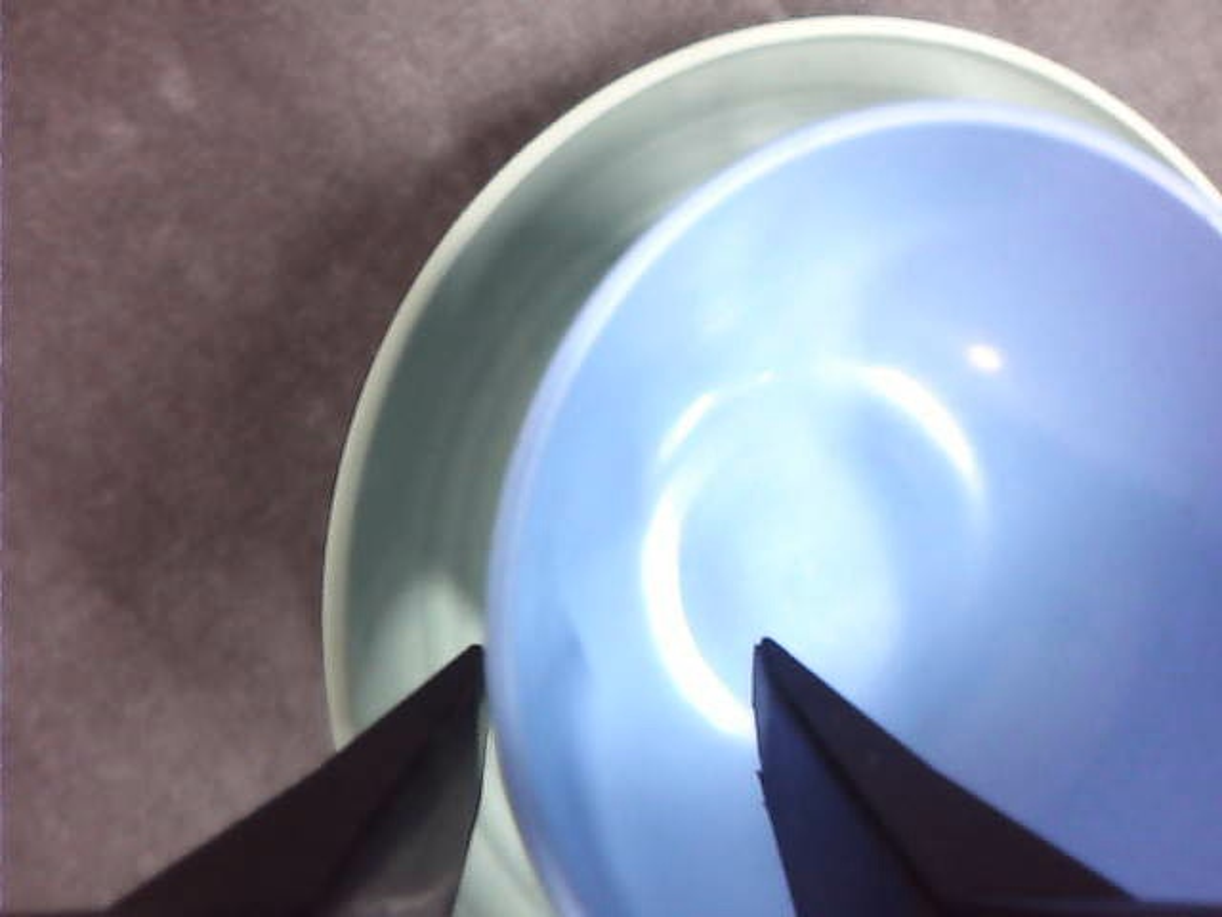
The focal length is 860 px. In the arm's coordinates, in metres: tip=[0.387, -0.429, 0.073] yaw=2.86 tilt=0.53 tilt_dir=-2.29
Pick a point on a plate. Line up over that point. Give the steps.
Plate: at (430, 459)
Going straight down, the gripper lands at: (604, 654)
Error right in the picture ~ -0.028 m
Error up in the picture ~ 0.032 m
Picture right, in the arm's axes = (cos(yaw), sin(yaw)) = (cos(2.86), sin(2.86)) = (-0.961, 0.278)
Picture up, in the arm's axes = (-sin(yaw), cos(yaw)) = (-0.278, -0.961)
Move = error right * picture right + error up * picture up = -0.028 * (-0.961, 0.278) + 0.032 * (-0.278, -0.961) = (0.018, -0.039) m
Target = tip + move = (0.387, -0.429) + (0.018, -0.039) = (0.405, -0.468) m
Distance to move = sqrt(0.018**2 + (-0.039)**2) = 0.043 m
Lined up already (within 0.02 m)? 0.043 >= 0.02, so no
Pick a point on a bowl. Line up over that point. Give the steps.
Bowl: at (858, 478)
Going straight down, the gripper lands at: (604, 654)
Error right in the picture ~ 0.053 m
Error up in the picture ~ 0.030 m
Picture right, in the arm's axes = (cos(yaw), sin(yaw)) = (cos(2.86), sin(2.86)) = (-0.961, 0.278)
Picture up, in the arm's axes = (-sin(yaw), cos(yaw)) = (-0.278, -0.961)
Move = error right * picture right + error up * picture up = 0.053 * (-0.961, 0.278) + 0.030 * (-0.278, -0.961) = (-0.059, -0.014) m
Target = tip + move = (0.387, -0.429) + (-0.059, -0.014) = (0.328, -0.443) m
Distance to move = sqrt((-0.059)**2 + (-0.014)**2) = 0.061 m
Lined up already (within 0.02 m)? 0.061 >= 0.02, so no
